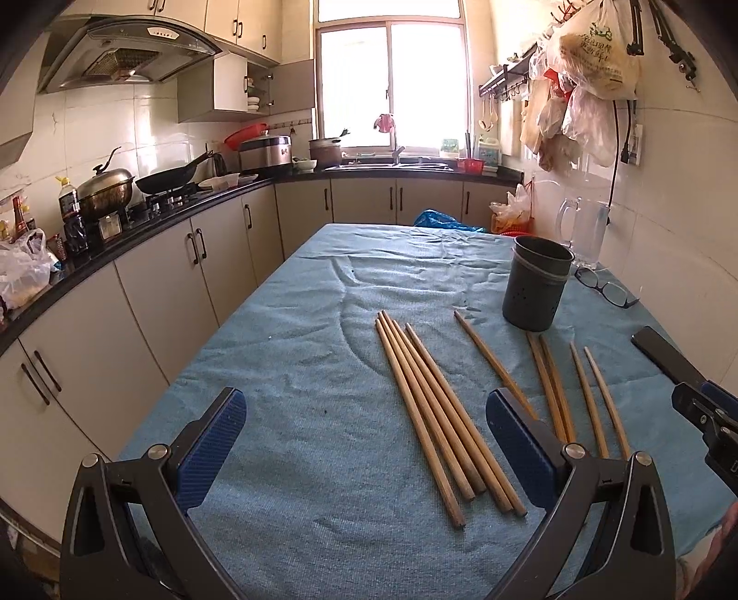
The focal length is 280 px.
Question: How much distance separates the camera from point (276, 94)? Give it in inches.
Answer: about 63.8 in

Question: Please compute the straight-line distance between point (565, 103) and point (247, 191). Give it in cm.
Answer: about 146.7 cm

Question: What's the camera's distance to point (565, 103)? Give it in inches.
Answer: about 24.4 in

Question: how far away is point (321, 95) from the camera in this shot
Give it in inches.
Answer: about 66.7 in

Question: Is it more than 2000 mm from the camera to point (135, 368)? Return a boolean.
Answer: false

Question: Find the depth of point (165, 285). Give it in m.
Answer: about 0.807 m

